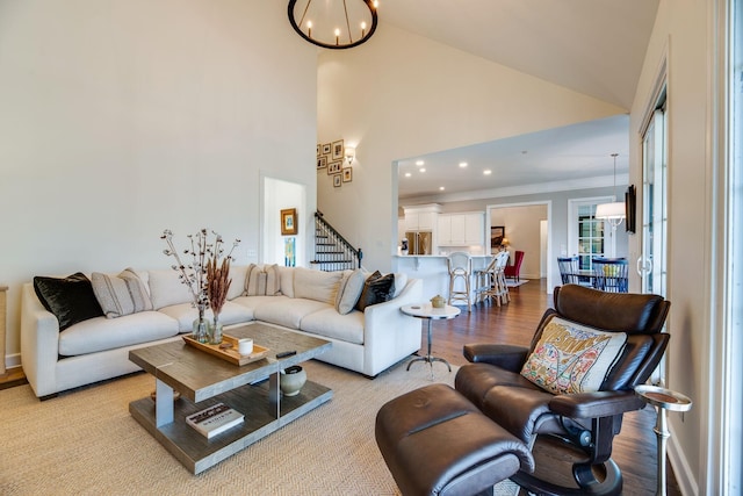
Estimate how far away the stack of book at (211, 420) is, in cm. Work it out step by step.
Edges: (185, 419), (244, 415)
Physical size ≈ 36.2 cm
Size in pixels = √((244 - 185)² + (419 - 415)²) = 59 px
Focal length ≈ 320 px
Depth = focal length · physical size / size in pixels = 320 · 36.2 / 59 = 196.3 cm
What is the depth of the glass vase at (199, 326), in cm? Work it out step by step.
Edges: (200, 305), (200, 342)
Physical size ≈ 27.6 cm
Size in pixels = 342 - 305 = 37 px
Depth = focal length · physical size / size in pixels = 320 · 27.6 / 37 = 238.7 cm
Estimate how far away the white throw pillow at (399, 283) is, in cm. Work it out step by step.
Edges: (399, 272), (396, 297)
Physical size ≈ 25.4 cm
Size in pixels = √((399 - 396)² + (297 - 272)²) = 25 px
Depth = focal length · physical size / size in pixels = 320 · 25.4 / 25 = 325.1 cm
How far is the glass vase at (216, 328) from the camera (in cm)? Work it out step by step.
Edges: (215, 317), (215, 344)
Physical size ≈ 20.1 cm
Size in pixels = 344 - 317 = 27 px
Depth = focal length · physical size / size in pixels = 320 · 20.1 / 27 = 238.2 cm
